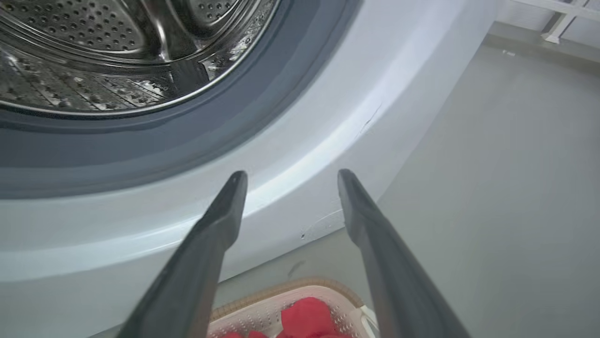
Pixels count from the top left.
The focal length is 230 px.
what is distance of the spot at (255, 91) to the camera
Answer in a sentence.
The photo places the spot at (255, 91) at a depth of 0.188 meters.
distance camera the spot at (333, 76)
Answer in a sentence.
From where the picture was taken, the spot at (333, 76) is about 0.190 meters away.
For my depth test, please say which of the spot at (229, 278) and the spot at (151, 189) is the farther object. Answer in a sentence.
Seen from the camera, of the spot at (229, 278) and the spot at (151, 189) the further one is the spot at (229, 278).
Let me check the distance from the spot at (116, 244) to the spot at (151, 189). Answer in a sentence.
In the real scene, the spot at (116, 244) and the spot at (151, 189) are separated by 0.072 meters, point to point.
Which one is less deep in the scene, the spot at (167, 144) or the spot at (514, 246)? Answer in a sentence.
When the spot at (167, 144) and the spot at (514, 246) are compared by distance to the camera, the closer is the spot at (167, 144).
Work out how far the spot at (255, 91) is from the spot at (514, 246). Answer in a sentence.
distance from the spot at (255, 91) to the spot at (514, 246) is roughly 0.638 meters
